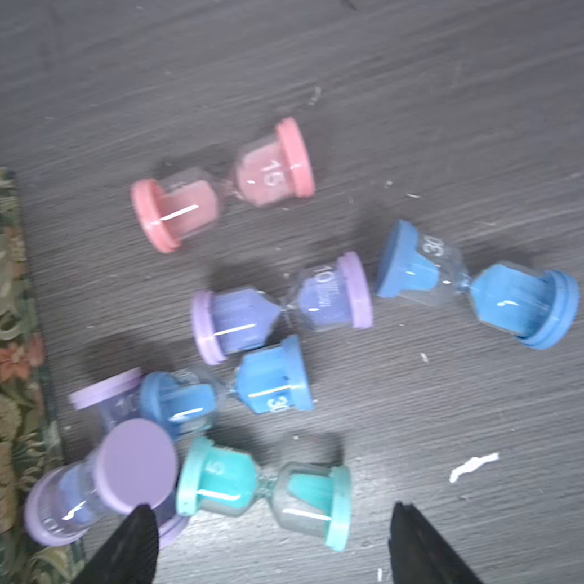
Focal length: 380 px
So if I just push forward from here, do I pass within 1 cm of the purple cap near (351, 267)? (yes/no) no
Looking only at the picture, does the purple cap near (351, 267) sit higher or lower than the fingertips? higher
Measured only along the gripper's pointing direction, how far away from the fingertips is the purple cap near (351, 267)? 13.8 cm
